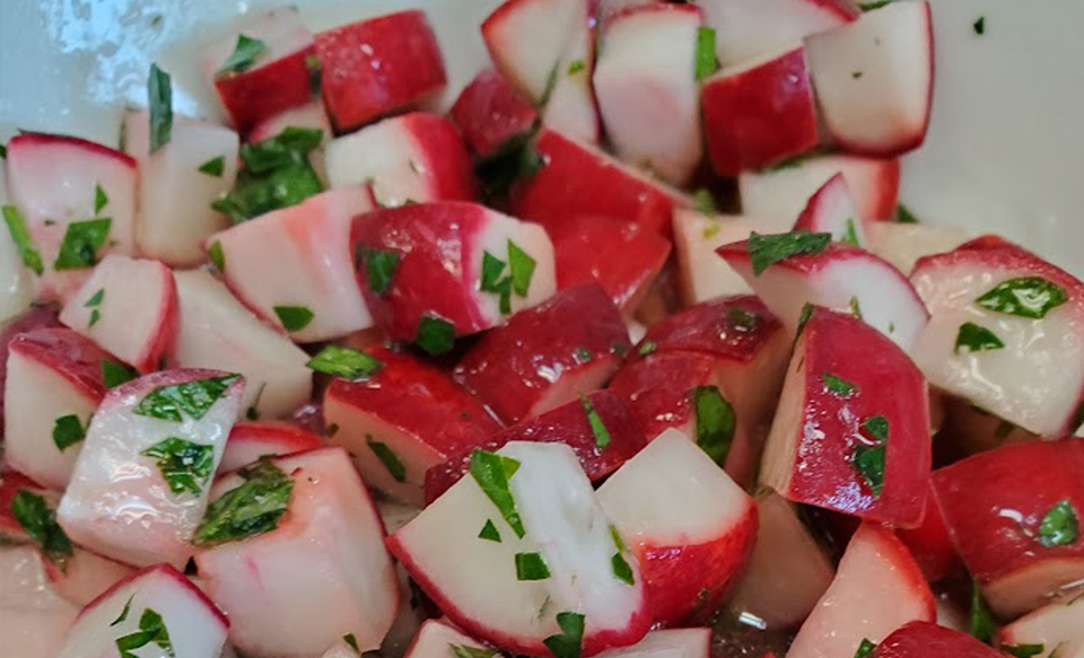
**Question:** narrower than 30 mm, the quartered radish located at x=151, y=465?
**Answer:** Yes.

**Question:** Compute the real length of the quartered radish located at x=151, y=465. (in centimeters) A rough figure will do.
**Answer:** I'd say 2 cm.

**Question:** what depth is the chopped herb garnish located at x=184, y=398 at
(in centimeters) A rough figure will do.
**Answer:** 20 cm or so.

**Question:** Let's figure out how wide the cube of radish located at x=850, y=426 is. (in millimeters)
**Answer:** Around 17 mm across.

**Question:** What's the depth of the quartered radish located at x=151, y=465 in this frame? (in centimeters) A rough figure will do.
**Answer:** The depth is 19 cm.

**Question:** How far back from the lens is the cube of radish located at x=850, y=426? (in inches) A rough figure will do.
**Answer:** It's about 7 in away.

